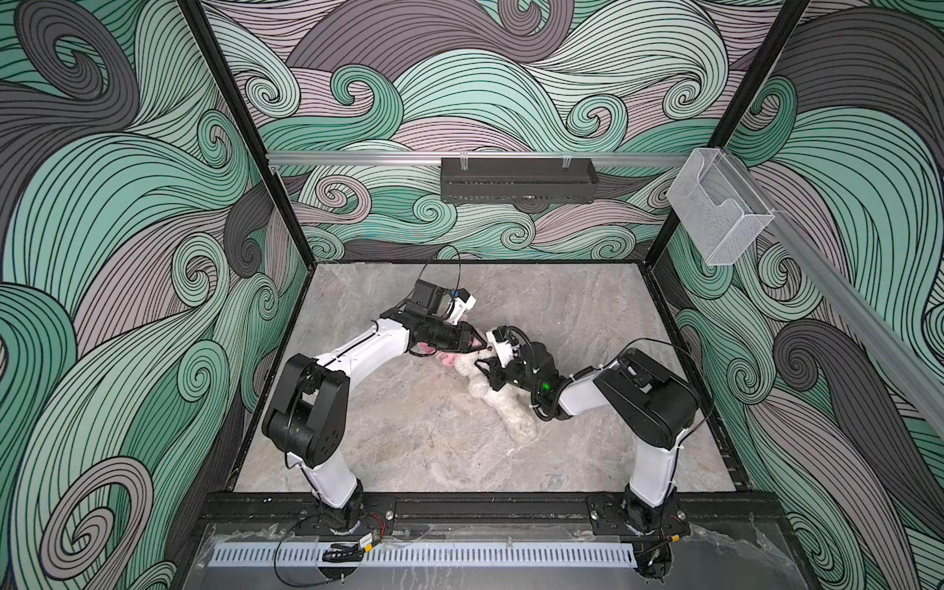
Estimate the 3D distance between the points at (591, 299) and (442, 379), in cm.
53.8
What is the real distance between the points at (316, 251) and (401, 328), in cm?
76.5
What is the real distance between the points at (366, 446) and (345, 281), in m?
0.55
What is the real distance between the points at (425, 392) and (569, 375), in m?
0.41
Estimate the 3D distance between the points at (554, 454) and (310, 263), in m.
0.98
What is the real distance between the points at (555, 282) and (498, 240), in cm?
23.7
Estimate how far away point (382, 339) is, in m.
0.59
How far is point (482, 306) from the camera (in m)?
1.12
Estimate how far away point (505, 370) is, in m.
0.83
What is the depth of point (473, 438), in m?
0.86
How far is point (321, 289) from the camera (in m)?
1.16
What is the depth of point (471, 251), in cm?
126.0
